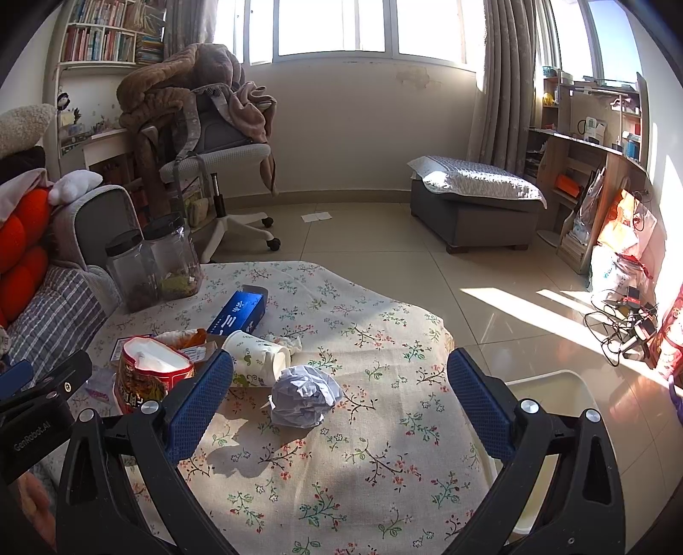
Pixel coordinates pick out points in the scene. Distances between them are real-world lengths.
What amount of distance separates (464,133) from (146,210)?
2161mm

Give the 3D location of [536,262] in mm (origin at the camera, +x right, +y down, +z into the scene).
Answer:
(996, -86, 1077)

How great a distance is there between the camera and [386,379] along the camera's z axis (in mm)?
310

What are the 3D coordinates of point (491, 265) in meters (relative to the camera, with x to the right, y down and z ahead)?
(0.673, -0.061, 1.054)

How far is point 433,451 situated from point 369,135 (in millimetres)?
1756

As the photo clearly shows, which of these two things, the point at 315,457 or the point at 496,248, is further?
the point at 496,248

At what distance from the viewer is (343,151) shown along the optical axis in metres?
1.629

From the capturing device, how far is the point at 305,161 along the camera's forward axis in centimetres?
167.0

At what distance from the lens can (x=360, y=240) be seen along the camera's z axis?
4.197ft

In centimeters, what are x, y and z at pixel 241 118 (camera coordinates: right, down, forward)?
(-42.4, -68.0, 90.7)

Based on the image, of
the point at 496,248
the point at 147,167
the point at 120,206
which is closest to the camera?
the point at 120,206

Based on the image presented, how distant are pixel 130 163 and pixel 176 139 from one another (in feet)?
1.758

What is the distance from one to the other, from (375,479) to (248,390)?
19.6 cm

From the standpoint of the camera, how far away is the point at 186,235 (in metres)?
0.469

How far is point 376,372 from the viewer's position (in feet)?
1.055

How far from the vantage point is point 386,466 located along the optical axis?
0.712ft

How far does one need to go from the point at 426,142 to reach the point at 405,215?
56.9cm

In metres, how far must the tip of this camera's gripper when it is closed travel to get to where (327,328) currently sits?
0.281

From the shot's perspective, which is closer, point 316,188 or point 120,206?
point 120,206

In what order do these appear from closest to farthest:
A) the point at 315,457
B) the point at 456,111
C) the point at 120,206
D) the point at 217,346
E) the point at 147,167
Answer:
the point at 315,457, the point at 217,346, the point at 120,206, the point at 147,167, the point at 456,111

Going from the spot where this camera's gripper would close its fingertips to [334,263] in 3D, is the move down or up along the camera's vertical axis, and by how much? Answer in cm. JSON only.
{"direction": "up", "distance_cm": 10.3}

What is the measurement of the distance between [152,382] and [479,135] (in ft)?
6.058

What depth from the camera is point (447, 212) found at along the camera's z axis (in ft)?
3.637

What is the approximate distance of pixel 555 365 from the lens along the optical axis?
1.875 feet

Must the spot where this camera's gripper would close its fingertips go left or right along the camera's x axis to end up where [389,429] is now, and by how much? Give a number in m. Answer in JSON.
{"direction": "right", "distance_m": 0.052}

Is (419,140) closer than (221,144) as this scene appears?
No

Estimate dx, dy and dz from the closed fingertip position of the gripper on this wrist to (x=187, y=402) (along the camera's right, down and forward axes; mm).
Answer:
(-53, 5, -59)
